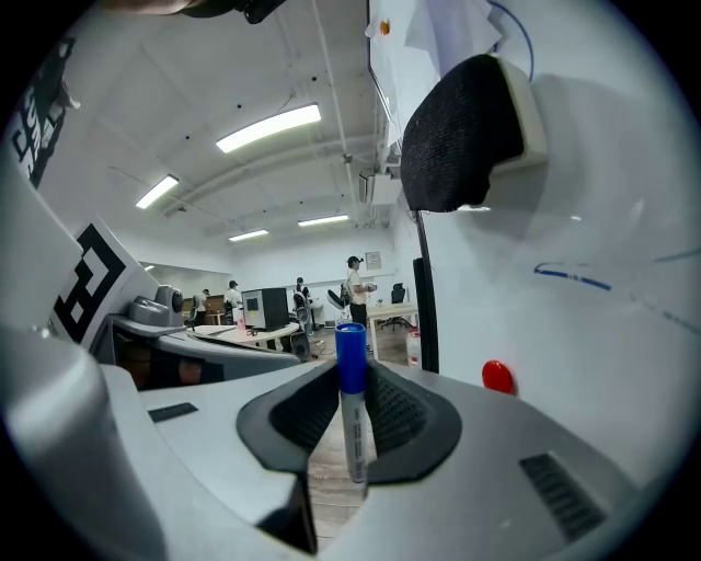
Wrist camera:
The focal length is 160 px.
Input: What is the depth value of the point at <439, 361>? Reply in plain English.
Output: I'd estimate 0.20 m.
Input: What distance is there between the point at <372, 197> and the point at <315, 199>? Reply in plain English.
Output: About 1.39 m, straight-line.
Input: Find the distance between the point at <439, 361> and the point at <441, 284>. Reply in plain English.
Output: I get 0.11 m.
Input: Does the point at <244, 312> appear closer to the camera than the point at <441, 284> in this picture? Yes or no?
Output: no
Input: Which one is more distant from the lens: the point at <297, 345> or the point at <372, 197>? Reply in plain English.
Output: My answer is the point at <372, 197>.
Input: please estimate depth for the point at <370, 182>
Reply in plain English.
Output: About 2.68 m.
